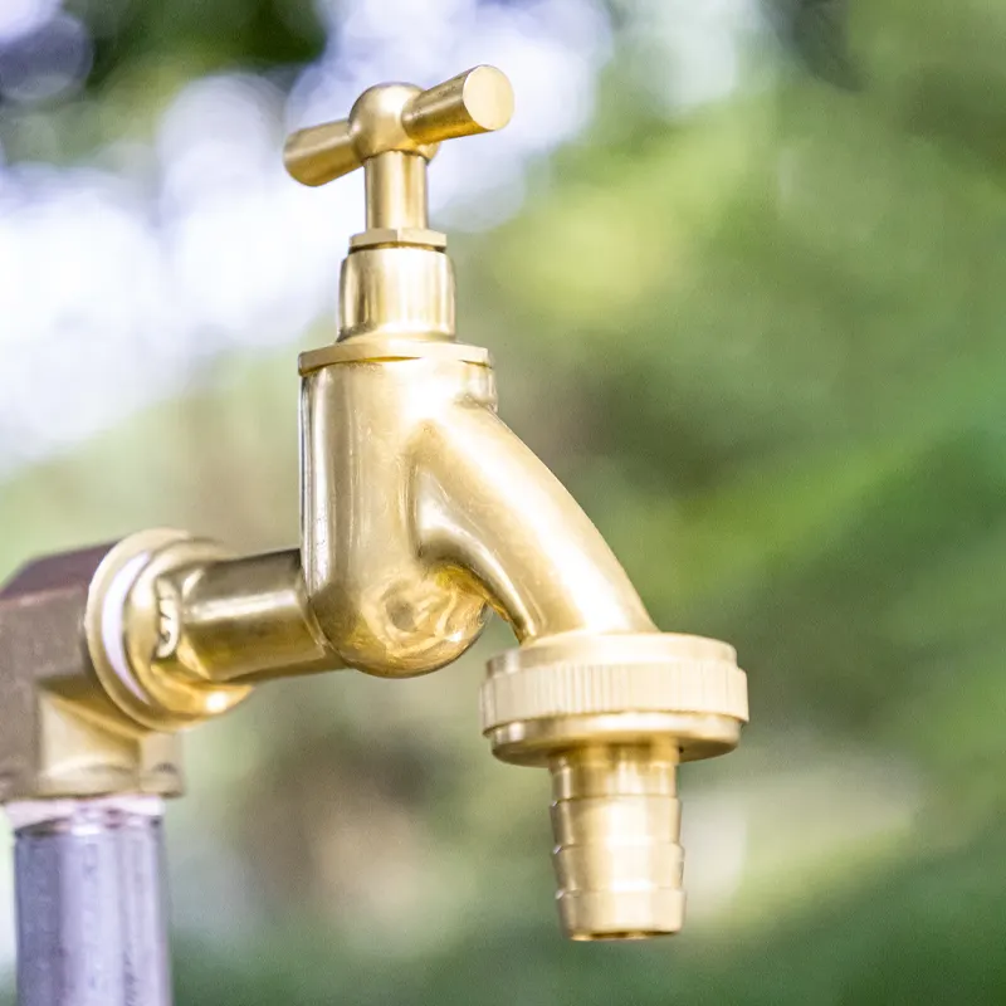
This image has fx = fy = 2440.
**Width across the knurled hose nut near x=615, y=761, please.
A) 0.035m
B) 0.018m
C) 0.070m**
A

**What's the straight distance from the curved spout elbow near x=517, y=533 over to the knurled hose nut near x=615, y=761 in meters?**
0.031m.

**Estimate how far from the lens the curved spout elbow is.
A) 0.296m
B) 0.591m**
A

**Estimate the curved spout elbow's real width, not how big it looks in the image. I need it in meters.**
0.015m.

